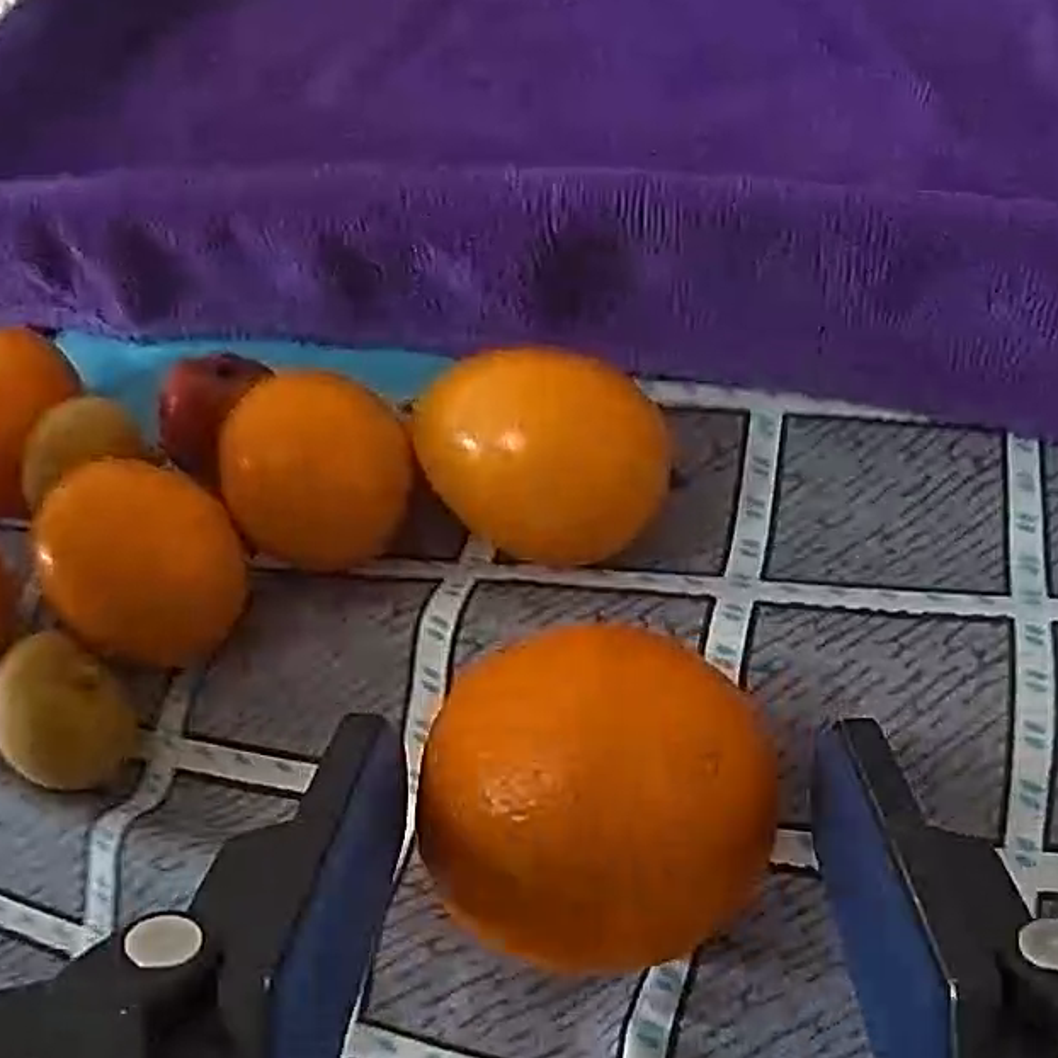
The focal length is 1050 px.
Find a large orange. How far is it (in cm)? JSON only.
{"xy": [601, 781], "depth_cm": 10.1}
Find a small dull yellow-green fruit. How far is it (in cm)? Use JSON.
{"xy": [62, 720], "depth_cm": 13.9}
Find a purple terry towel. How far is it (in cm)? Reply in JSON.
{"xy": [949, 114], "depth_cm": 20.3}
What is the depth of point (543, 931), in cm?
10.2
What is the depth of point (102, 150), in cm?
25.6
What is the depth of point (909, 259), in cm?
15.0
